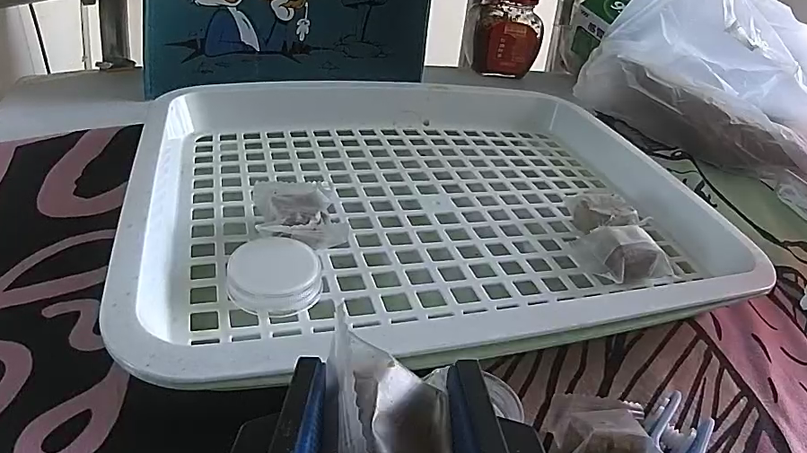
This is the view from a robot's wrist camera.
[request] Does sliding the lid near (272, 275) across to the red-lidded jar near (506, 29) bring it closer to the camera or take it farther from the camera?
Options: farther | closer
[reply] farther
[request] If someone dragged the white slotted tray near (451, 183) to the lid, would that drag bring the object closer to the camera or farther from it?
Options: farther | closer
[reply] closer
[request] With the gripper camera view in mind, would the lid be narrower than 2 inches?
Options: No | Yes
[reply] Yes
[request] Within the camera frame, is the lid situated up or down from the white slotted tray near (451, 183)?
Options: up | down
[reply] down
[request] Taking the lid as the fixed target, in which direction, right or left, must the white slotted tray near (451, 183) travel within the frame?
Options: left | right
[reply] left
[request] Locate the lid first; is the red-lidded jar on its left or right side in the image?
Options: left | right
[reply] right
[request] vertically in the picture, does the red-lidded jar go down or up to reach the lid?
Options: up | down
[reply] down
